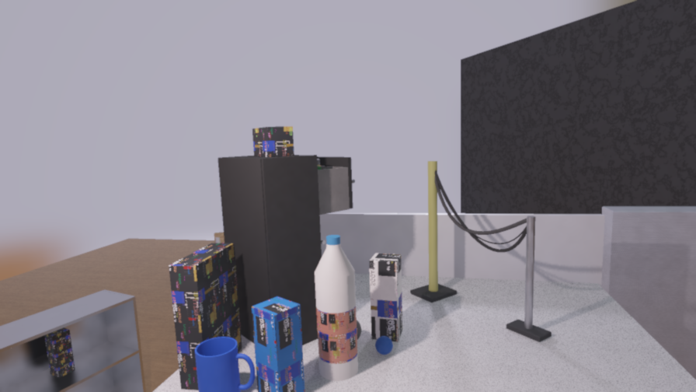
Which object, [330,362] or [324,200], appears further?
[324,200]

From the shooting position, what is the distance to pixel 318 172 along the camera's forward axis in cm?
107.5

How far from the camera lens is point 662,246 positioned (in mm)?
1873

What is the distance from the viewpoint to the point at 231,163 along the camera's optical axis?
41.68 inches

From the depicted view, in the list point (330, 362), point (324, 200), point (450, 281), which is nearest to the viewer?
point (330, 362)

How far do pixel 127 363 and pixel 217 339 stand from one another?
1.39 meters

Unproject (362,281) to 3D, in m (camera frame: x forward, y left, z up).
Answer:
(1.524, -0.053, -0.312)

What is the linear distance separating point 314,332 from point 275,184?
408mm

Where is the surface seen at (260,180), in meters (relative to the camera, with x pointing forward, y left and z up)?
(0.957, 0.201, 0.035)

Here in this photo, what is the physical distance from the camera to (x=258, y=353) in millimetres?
839

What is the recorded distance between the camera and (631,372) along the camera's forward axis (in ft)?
2.93

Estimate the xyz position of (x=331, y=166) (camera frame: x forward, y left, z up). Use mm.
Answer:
(1195, 48, 86)

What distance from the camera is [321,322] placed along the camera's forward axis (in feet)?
2.95

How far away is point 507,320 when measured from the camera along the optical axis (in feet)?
3.82

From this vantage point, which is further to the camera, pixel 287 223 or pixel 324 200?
pixel 324 200

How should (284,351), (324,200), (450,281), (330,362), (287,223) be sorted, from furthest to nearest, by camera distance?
(450,281), (324,200), (287,223), (330,362), (284,351)

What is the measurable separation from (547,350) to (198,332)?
80.6 cm

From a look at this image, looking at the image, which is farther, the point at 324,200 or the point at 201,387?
the point at 324,200

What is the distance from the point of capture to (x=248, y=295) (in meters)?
1.07

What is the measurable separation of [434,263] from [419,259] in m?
0.20

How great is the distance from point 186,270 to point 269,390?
29.4 cm

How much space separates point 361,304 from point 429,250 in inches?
11.02

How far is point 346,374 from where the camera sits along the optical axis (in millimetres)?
905
